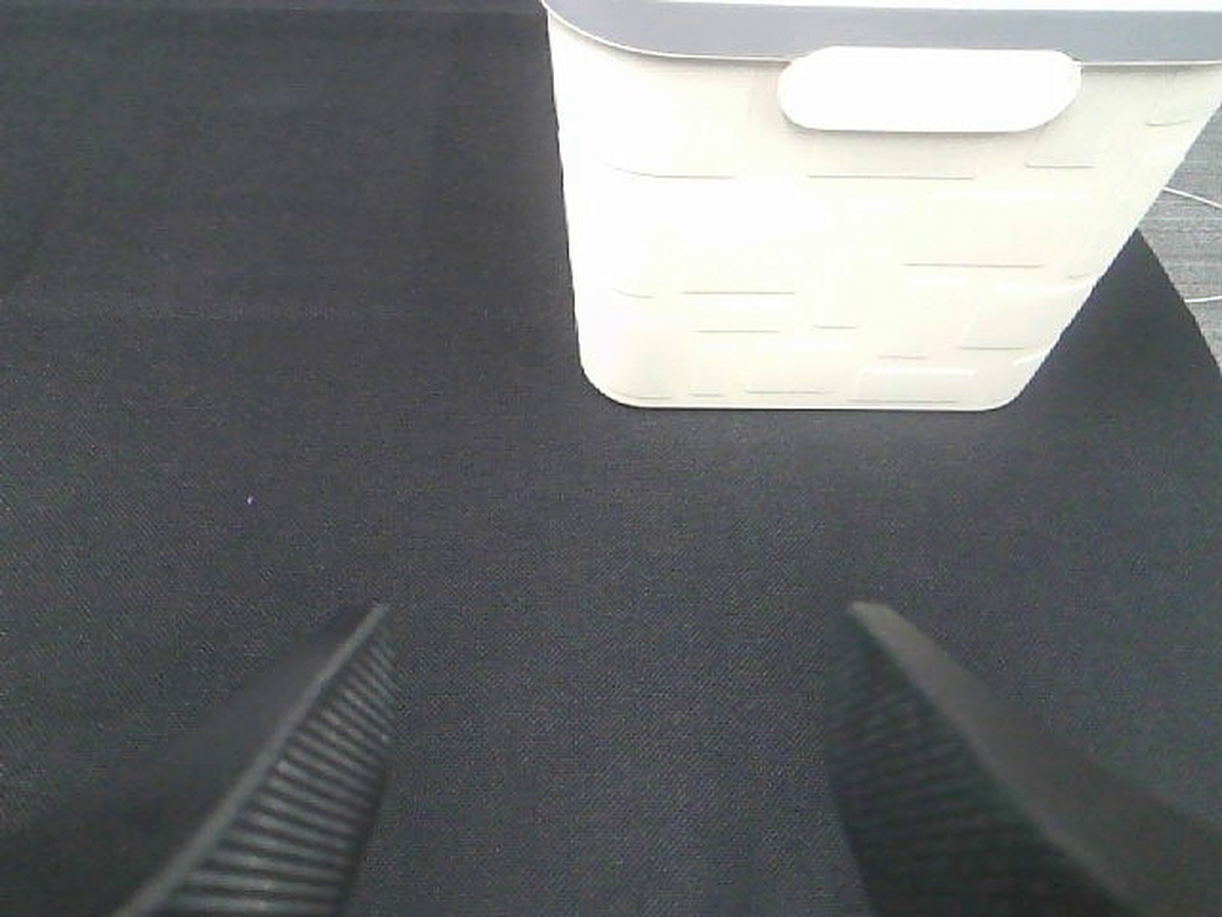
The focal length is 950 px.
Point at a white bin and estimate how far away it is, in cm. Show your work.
Pixel: (841, 249)
Endpoints: (566, 205), (1150, 205)
Size in pixels = 1150 − 566 = 584 px
Actual size ≈ 21.3 cm
Depth = focal length × actual size / size in pixels = 950 × 21.3 / 584 = 34.6 cm
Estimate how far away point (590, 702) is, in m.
0.361
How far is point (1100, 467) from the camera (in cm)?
43.4
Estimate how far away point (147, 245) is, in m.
0.512
